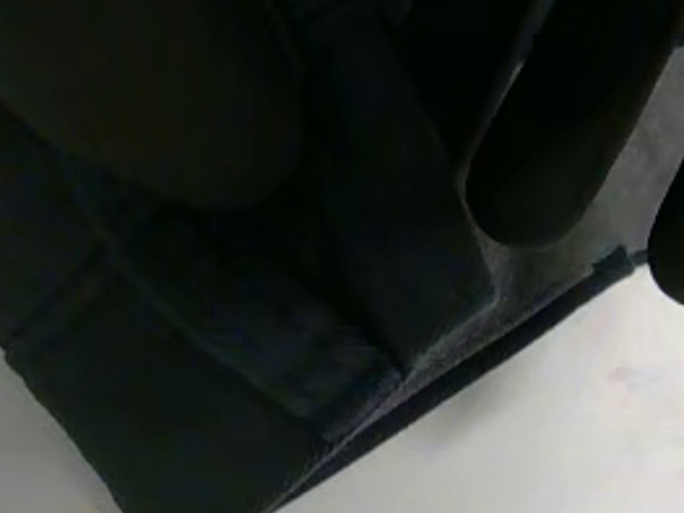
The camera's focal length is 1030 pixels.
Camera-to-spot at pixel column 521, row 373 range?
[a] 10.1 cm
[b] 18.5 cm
b
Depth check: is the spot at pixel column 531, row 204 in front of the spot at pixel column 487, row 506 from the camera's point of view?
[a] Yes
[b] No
a
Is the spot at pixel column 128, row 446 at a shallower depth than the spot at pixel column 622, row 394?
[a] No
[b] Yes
b
